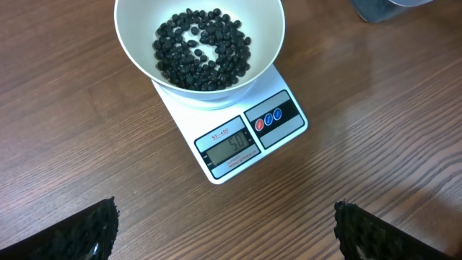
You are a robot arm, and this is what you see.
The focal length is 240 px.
sideways and up-down TCP shift to the white bowl at x=140, y=14 = 0.100 m left, 0.074 m up.
the scale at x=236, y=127 left-right offset from the jaws = 0.006 m right.
distance camera to the white bowl at x=140, y=14 = 0.255 m.
